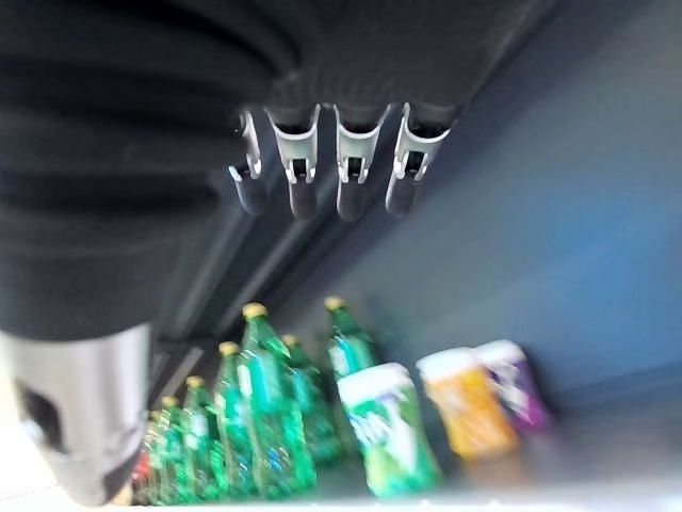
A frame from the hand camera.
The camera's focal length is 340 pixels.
point (71,370) z distance from camera - 7.6 centimeters.
point (99,148) compared to point (214,441), nearer - Point (99,148).
point (134,373) depth - 9.0 centimeters.
point (114,342) z-depth - 7.8 centimeters.
depth reading for point (244,140) - 6.6 centimeters.
